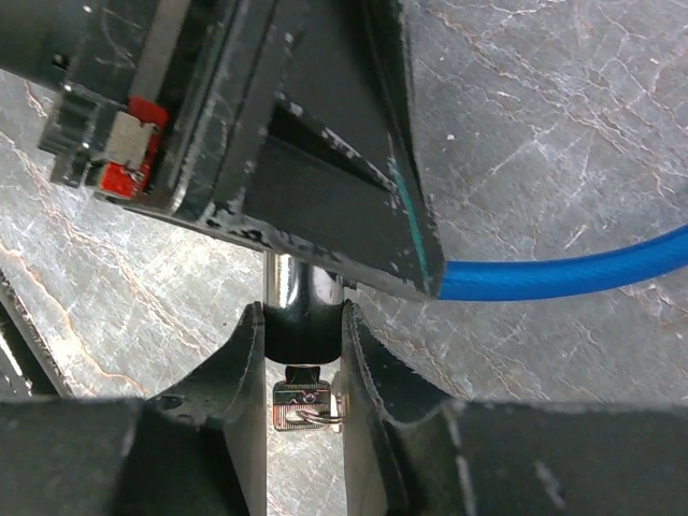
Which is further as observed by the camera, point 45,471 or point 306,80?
point 306,80

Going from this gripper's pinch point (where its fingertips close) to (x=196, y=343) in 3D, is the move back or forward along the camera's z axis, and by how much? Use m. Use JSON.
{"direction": "forward", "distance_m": 0.065}

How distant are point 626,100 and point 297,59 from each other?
0.161 metres

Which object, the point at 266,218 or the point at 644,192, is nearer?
the point at 266,218

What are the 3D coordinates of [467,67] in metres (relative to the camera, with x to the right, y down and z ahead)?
(0.052, -0.081, 0.200)

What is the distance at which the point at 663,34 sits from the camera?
191 millimetres

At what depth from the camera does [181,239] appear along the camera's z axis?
0.214 m

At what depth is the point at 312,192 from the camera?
10.1 centimetres

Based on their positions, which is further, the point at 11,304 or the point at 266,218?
the point at 11,304

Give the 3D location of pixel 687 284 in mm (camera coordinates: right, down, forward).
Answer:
(135, 10, 192)

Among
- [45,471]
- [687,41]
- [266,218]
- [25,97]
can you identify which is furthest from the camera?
[25,97]

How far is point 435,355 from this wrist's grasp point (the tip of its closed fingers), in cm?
7.7

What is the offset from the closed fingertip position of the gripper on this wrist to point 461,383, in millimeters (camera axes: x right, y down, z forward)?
(61, 36, 52)

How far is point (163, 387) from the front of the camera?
21.6cm

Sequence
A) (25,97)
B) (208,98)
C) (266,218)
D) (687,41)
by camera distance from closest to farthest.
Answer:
(208,98) < (266,218) < (687,41) < (25,97)

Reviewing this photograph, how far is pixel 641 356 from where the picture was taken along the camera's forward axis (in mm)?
193

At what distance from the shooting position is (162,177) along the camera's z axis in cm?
8.0

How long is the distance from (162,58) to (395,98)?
0.171 feet

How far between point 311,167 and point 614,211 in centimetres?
14.8

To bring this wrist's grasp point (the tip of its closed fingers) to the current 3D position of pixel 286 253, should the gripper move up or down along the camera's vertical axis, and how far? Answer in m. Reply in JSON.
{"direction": "up", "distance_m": 0.019}

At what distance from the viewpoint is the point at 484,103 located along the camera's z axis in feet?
0.653

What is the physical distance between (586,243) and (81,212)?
230 mm

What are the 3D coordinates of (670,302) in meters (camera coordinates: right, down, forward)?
(0.129, 0.018, 0.192)

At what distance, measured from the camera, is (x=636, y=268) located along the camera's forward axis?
148 millimetres

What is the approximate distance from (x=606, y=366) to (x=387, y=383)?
14.9 cm

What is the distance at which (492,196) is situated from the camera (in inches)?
7.84

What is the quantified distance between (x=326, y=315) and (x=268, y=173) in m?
0.051
